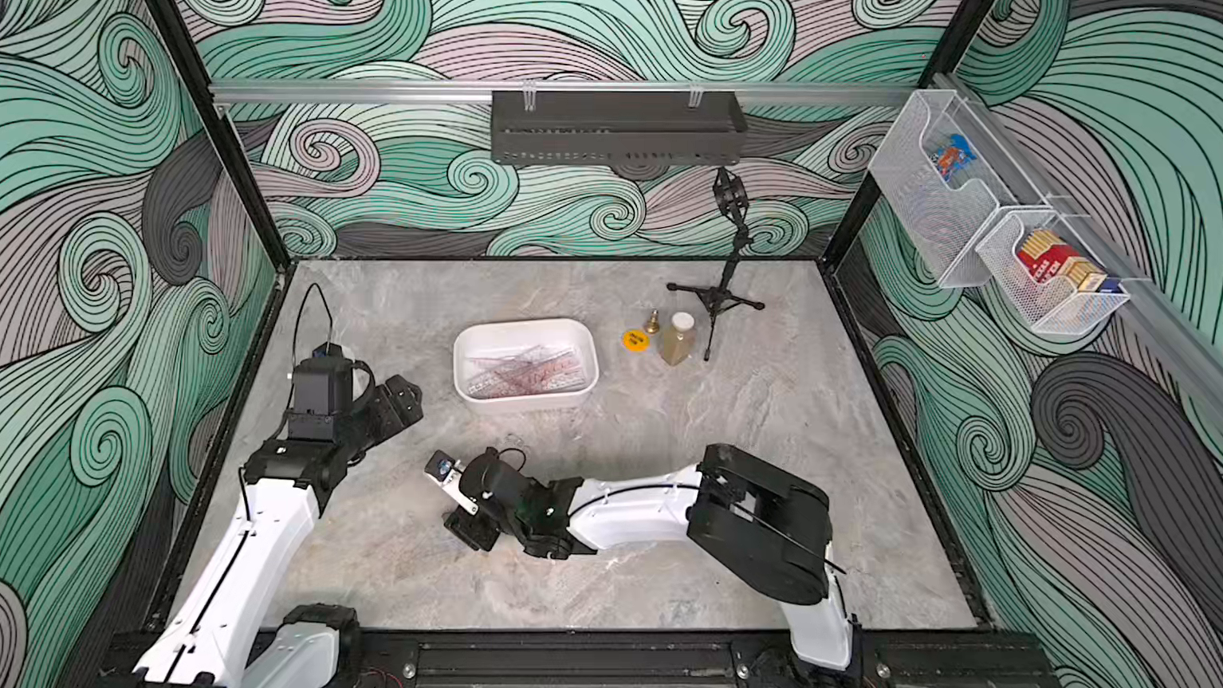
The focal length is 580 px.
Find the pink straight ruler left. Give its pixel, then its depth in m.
(563, 372), 1.044 m
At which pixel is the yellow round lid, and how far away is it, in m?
(633, 340), 1.100 m
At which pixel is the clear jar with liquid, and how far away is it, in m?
(678, 337), 1.005 m
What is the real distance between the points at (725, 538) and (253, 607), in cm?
39.9
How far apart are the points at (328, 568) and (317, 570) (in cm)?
1.6
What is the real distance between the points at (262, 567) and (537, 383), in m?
0.61
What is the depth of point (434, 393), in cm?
102.9
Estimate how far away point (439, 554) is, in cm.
84.7
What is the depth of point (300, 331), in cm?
115.4
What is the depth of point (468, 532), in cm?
77.3
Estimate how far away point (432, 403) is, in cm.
101.6
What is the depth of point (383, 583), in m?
0.82
